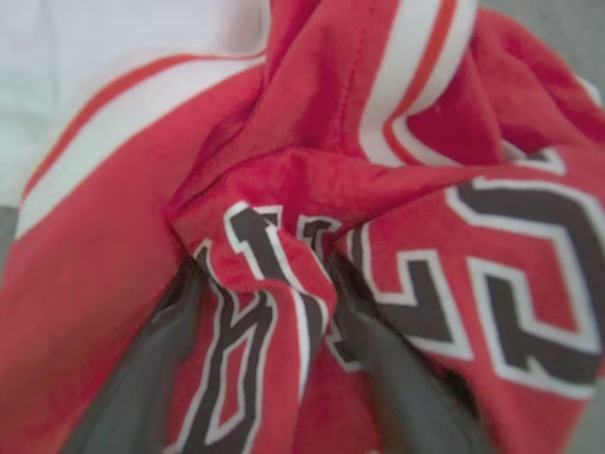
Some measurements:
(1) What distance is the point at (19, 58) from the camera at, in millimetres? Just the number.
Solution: 112
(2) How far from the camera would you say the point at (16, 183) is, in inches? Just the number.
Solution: 4.2
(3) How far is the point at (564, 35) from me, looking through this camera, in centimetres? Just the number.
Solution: 18.1
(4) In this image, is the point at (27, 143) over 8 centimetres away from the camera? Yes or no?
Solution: yes
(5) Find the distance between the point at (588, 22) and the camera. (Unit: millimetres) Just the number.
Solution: 189
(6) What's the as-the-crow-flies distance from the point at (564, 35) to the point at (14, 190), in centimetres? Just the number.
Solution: 28.6
